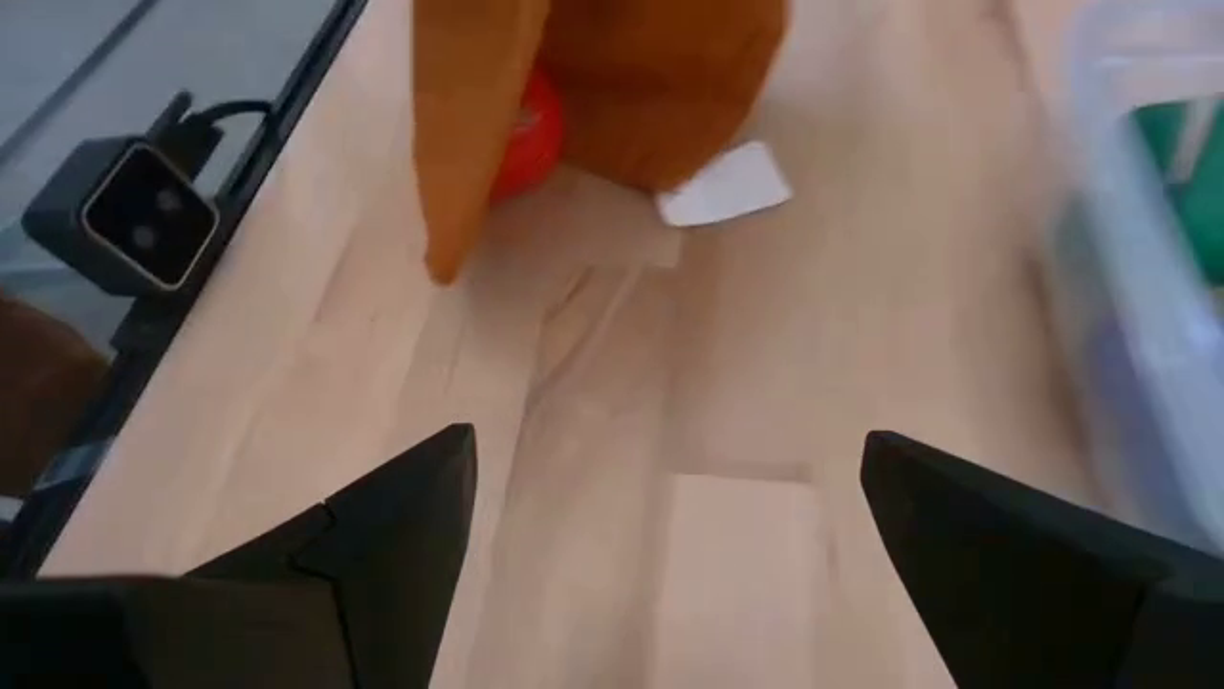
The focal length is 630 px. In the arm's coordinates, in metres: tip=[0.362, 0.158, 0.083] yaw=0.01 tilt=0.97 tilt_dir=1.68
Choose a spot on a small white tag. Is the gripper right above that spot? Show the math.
Small white tag: pixel (737, 184)
Going straight down, the gripper lands at: (684, 575)
Error right in the picture: about 0.030 m
Error up in the picture: about 0.146 m
Picture right, in the arm's axes = (cos(yaw), sin(yaw)) = (cos(0.01), sin(0.01)) = (1.000, 0.010)
Picture up, in the arm's axes = (-sin(yaw), cos(yaw)) = (-0.010, 1.000)
Move = error right * picture right + error up * picture up = 0.030 * (1.000, 0.010) + 0.146 * (-0.010, 1.000) = (0.029, 0.146) m
Target = tip + move = (0.362, 0.158) + (0.029, 0.146) = (0.391, 0.304) m
Distance to move = sqrt(0.029^2 + 0.146^2) = 0.149 m
Lined up (within 0.02 m)? 0.149 >= 0.02, so no
